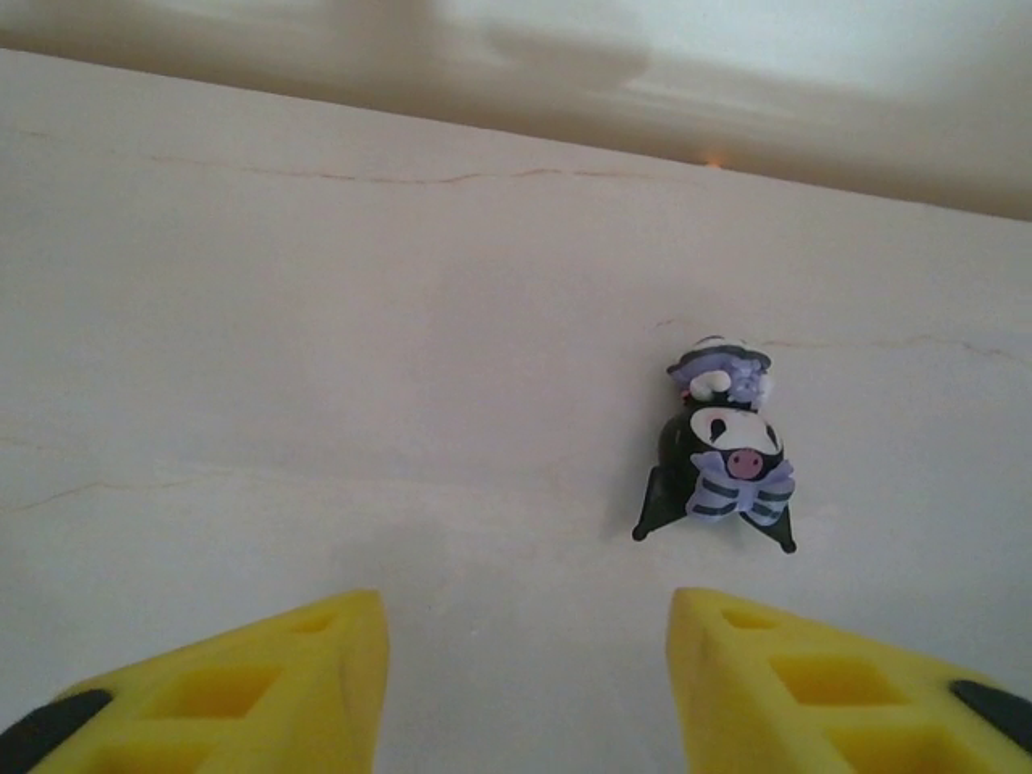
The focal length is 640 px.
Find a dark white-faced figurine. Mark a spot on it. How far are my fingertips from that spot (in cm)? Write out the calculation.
Where the fingertips would meet: at (527, 622), depth ~ 9.4 cm
Dark white-faced figurine: at (721, 466), depth ~ 17.9 cm
Ahead = object depth - fingertip depth = 17.9 - 9.4 = 8.5 cm
Right of the fingertips ~ 5.6 cm
Down from the fingertips ~ -1.2 cm
Straight-line distance = sqrt(ahead**2 + right**2 + down**2) = sqrt(8.5**2 + 5.6**2 + (-1.2)**2) = 10.2 cm
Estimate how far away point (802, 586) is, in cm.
21.0
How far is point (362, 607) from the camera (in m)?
0.084
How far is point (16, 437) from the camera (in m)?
0.177
